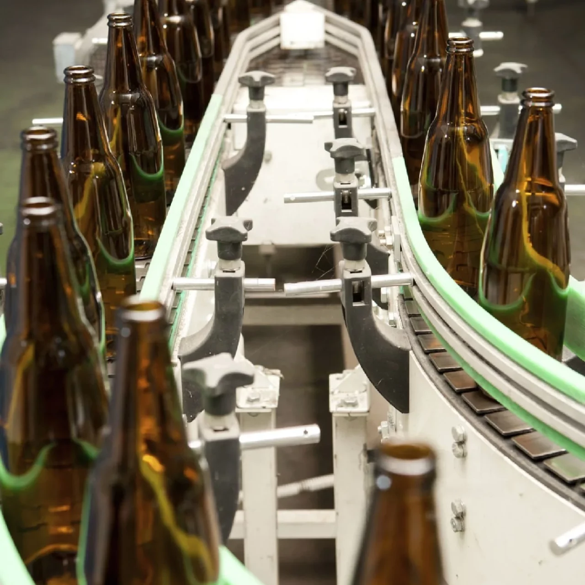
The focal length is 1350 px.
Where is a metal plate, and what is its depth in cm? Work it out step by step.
Position in the image: (537, 446)
Edges: (512, 439), (566, 452)
Apparent span = sqrt((566 - 512)^2 + (452 - 439)^2) = 56 px
True span: about 4.0 cm
Distance from the camera = focal length * true span / apparent span = 1350 * 4.0 / 56 = 96.4 cm
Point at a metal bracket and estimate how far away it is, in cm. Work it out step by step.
Position in the image: (252, 146)
Edges: (232, 215), (263, 72)
Apparent span = sqrt((263 - 232)^2 + (215 - 72)^2) = 146 px
True span: about 17.4 cm
Distance from the camera = focal length * true span / apparent span = 1350 * 17.4 / 146 = 160.9 cm
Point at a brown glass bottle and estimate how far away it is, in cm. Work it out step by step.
Position in the image: (98, 194)
Edges: (75, 65), (112, 355)
Apparent span = sqrt((112 - 75)^2 + (355 - 65)^2) = 292 px
True span: about 24.6 cm
Distance from the camera = focal length * true span / apparent span = 1350 * 24.6 / 292 = 113.7 cm
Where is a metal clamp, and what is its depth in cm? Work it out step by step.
Position in the image: (224, 306)
Edges: (189, 420), (240, 219)
Apparent span = sqrt((240 - 189)^2 + (420 - 219)^2) = 207 px
True span: about 16.8 cm
Distance from the camera = focal length * true span / apparent span = 1350 * 16.8 / 207 = 109.6 cm
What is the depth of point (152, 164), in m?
1.307
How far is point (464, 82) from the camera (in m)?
1.175
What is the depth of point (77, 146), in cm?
111.8
